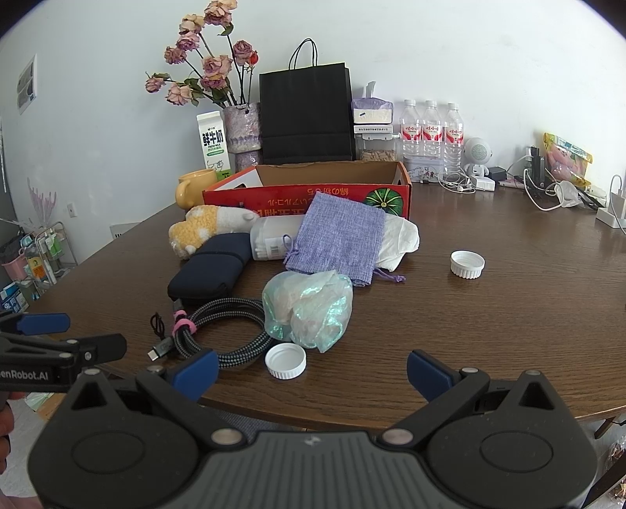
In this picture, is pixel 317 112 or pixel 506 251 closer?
pixel 506 251

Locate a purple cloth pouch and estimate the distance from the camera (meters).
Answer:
[337,239], 0.329 meters

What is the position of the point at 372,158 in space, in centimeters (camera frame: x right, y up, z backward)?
(15.1, 32.0, -70.5)

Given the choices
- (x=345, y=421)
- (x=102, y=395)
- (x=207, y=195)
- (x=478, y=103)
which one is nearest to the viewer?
(x=102, y=395)

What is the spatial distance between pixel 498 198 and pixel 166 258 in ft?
2.286

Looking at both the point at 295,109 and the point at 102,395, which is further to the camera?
the point at 295,109

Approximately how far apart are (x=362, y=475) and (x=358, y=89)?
897mm

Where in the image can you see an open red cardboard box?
[309, 200]

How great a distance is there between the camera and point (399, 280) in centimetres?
29.7

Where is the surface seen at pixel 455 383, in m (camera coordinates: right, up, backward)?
(0.047, -0.034, -0.084)

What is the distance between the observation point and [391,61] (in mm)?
638

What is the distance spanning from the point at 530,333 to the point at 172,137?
117.0 centimetres

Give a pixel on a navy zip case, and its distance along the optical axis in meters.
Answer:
(207, 270), 0.301 meters

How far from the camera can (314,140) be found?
71.9 centimetres

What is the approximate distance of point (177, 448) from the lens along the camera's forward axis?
48mm

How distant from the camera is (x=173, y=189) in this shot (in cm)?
102.1

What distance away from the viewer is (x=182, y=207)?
23.08 inches

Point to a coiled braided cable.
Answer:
(223, 333)

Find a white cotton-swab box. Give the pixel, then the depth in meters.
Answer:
[270,239], 0.336 meters

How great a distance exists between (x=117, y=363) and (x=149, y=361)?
0.124ft

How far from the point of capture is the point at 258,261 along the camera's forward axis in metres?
0.359

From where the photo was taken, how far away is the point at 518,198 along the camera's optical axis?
575mm

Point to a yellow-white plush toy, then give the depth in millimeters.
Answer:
[207,227], 381 millimeters
